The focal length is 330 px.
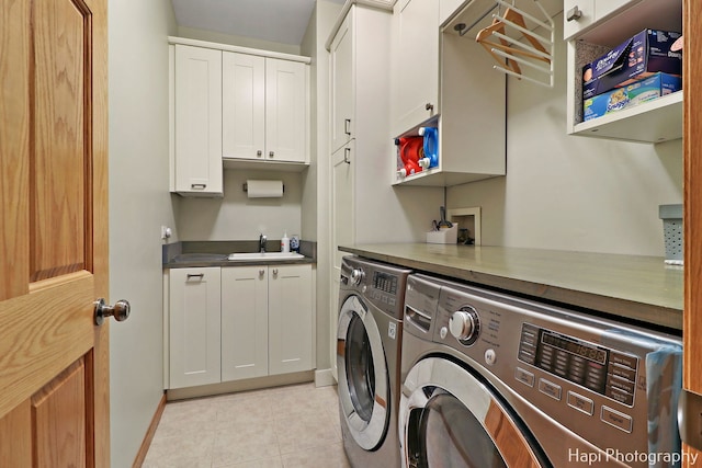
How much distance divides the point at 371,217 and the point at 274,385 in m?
1.42

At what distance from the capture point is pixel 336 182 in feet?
7.36

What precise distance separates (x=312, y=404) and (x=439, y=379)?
1.64 m

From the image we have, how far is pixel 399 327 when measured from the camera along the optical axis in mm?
980

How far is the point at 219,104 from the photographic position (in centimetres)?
245

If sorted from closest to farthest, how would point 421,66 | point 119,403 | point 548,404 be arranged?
point 548,404 < point 119,403 < point 421,66

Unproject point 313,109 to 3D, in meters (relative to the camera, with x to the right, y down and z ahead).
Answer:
(-0.29, -0.96, 2.57)

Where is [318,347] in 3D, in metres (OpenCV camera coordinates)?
(-0.23, 0.83, 2.42)

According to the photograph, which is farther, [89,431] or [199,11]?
[199,11]

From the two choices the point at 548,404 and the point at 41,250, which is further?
the point at 41,250

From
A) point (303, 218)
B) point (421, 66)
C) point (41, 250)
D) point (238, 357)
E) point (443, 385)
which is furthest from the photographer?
point (303, 218)

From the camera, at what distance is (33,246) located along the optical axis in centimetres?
57

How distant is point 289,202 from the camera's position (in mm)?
2957

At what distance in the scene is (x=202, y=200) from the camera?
2.73 meters

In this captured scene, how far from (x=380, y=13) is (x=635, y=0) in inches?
58.5

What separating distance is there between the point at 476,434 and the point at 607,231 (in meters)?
0.95

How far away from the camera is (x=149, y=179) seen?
1.76 meters

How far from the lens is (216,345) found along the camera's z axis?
7.34ft

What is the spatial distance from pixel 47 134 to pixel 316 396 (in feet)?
6.88

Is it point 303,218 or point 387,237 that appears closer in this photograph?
point 387,237

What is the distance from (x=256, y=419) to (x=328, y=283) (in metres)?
0.95

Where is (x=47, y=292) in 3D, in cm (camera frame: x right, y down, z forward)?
(-54, 10, 60)

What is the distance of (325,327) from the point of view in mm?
2424
